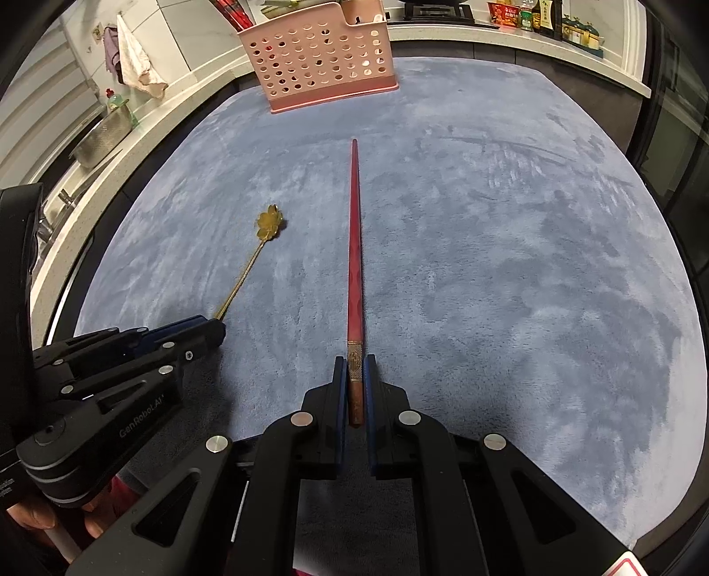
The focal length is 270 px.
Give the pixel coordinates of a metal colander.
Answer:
(103, 137)

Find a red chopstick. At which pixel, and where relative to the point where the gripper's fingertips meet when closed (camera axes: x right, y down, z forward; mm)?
(354, 239), offset (-2, -72, 37)

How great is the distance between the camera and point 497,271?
142 mm

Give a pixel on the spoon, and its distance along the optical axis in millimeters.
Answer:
(257, 257), 185 millimeters

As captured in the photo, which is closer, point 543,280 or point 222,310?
point 543,280

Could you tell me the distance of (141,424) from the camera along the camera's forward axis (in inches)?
2.64

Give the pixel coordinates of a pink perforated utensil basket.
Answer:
(319, 58)

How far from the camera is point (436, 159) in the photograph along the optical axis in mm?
197

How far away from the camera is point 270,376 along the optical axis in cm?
14.2

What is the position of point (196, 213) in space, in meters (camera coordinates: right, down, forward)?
(-0.161, -0.085, 0.235)

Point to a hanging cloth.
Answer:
(132, 58)

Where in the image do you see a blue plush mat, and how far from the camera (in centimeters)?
(509, 265), 14.2 centimeters

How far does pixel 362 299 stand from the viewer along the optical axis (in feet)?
0.499

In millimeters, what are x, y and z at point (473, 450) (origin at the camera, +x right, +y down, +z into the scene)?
(33, 43, 64)

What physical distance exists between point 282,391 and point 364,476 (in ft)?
0.203

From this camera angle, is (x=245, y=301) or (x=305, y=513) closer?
(x=305, y=513)

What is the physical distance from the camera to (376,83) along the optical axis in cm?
27.9

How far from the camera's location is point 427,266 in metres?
0.153

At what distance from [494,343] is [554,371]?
3.7 centimetres

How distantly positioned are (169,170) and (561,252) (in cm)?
49.9

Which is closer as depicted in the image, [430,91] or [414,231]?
[414,231]

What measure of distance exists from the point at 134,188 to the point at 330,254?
495mm

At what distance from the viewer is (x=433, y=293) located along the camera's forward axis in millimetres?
145
